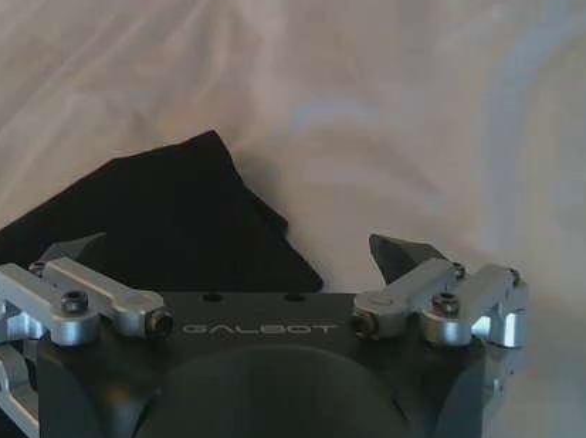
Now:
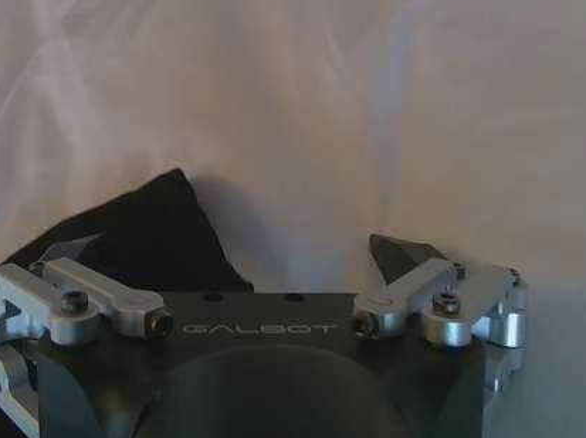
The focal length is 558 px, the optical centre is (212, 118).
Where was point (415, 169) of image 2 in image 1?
[552, 102]
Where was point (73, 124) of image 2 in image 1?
[261, 27]
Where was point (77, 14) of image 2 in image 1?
out of view
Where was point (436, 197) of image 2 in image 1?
[565, 125]
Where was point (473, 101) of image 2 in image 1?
out of view
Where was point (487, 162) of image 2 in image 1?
out of view
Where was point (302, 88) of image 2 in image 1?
[467, 28]
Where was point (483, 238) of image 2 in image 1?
out of view
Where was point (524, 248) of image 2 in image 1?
out of view
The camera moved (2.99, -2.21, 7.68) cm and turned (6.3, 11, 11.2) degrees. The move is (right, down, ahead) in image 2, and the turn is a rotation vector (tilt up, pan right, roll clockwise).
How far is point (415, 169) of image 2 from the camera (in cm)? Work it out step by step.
In image 1: (552, 102)
Lens distortion: small
Without the rotation = (552, 102) rotated by (-6.3, -11, -11.2) degrees = (416, 112)
Parallax in y = 112 − 169 = -57 px
Pixels from centre = 112 − 118 = -6 px
Depth = (focal length × move down − pixels from centre × move ahead) ÷ parallax = (558 × (-2.21) − (-6) × 7.68) ÷ (-57) = (-1233.18 − (-46.08)) ÷ (-57) = -1187.1 ÷ (-57) = 20.8 cm
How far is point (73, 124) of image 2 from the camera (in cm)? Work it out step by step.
In image 1: (261, 27)
Lens distortion: small
Without the rotation = (261, 27) rotated by (-6.3, -11, -11.2) degrees = (142, 91)
Parallax in x = 142 − 73 = 69 px
Pixels from centre = 142 − 212 = -70 px
Depth = (focal length × move right − pixels from centre × move ahead) ÷ parallax = (558 × 2.99 − (-70) × 7.68) ÷ 69 = (1668.42 − (-537.6)) ÷ 69 = 2206.02 ÷ 69 = 32.0 cm
